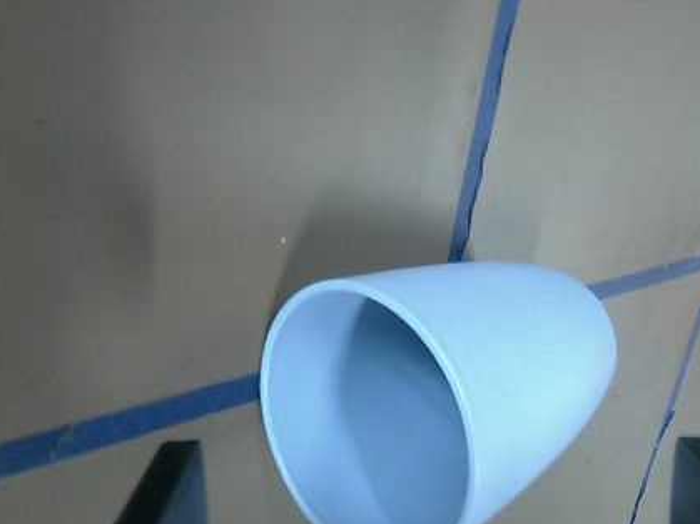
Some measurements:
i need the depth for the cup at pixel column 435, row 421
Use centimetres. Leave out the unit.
27.7

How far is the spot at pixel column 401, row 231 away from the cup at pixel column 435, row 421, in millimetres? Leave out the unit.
70

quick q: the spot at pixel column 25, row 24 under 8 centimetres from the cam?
no

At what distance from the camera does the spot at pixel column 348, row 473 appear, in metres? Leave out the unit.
0.258

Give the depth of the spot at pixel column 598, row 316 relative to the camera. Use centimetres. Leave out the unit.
26.1

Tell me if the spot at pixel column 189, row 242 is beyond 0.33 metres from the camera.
no

